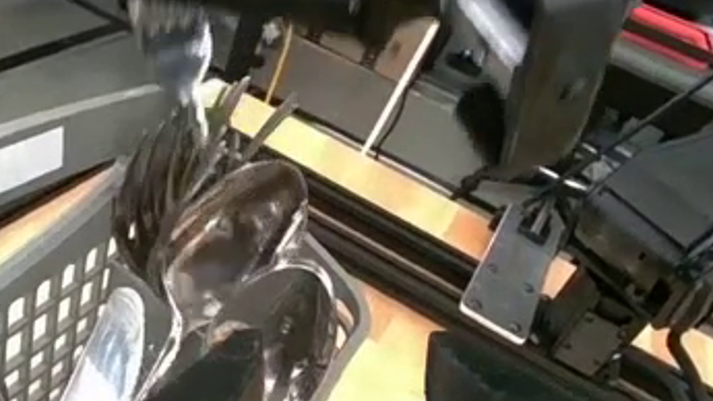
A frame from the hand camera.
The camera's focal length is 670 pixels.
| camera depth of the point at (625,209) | 16.9 in |
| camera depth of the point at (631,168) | 17.1 in |
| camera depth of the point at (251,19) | 7.8 in |
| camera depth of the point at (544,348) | 19.3 in |
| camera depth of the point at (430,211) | 24.6 in |
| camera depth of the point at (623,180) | 17.1 in |
